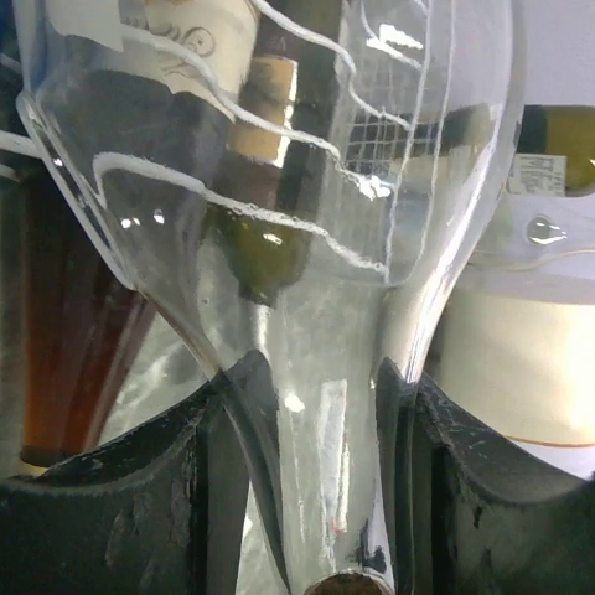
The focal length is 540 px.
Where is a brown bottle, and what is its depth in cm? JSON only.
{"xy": [88, 316], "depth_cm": 20.9}
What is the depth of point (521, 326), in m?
0.605
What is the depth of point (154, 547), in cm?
6.1
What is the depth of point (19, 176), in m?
0.226
